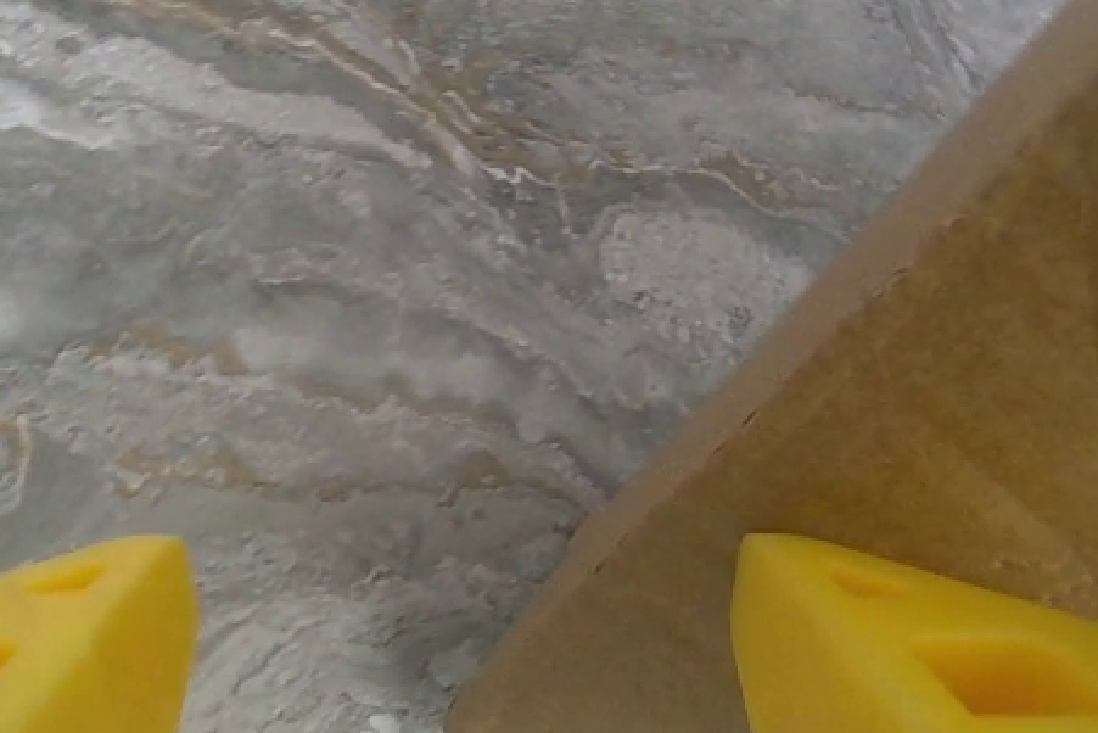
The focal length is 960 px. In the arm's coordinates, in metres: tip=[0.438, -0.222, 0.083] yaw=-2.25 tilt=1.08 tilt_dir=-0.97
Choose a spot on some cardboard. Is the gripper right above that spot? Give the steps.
Cardboard: at (982, 405)
Where the gripper would land: (260, 671)
Offset right in the image ≈ 0.030 m
Offset up in the image ≈ 0.011 m
Image right, in the arm's axes = (cos(yaw), sin(yaw)) = (cos(-2.25), sin(-2.25)) = (-0.628, -0.778)
Image up, in the arm's axes = (-sin(yaw), cos(yaw)) = (0.778, -0.628)
Move = offset right × image right + offset up × image up = 0.030 × (-0.628, -0.778) + 0.011 × (0.778, -0.628) = (-0.010, -0.030) m
Target = tip + move = (0.438, -0.222) + (-0.010, -0.030) = (0.428, -0.252) m
Length of the move = √((-0.010)² + (-0.030)²) = 0.032 m
Lined up (within 0.02 m)? 0.032 ≥ 0.02, so no
